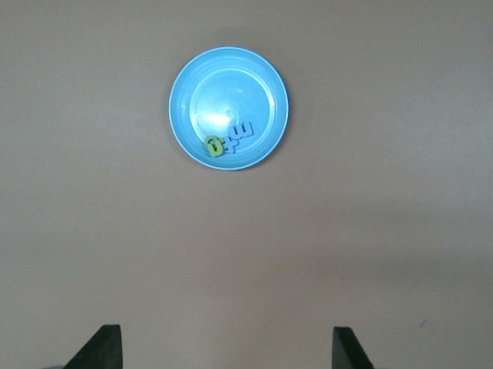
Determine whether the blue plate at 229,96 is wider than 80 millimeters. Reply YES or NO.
YES
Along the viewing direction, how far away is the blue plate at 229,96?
608 millimeters
